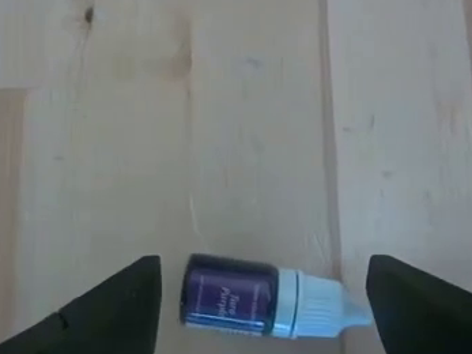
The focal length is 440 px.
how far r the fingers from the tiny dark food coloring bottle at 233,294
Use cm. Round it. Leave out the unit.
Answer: 1
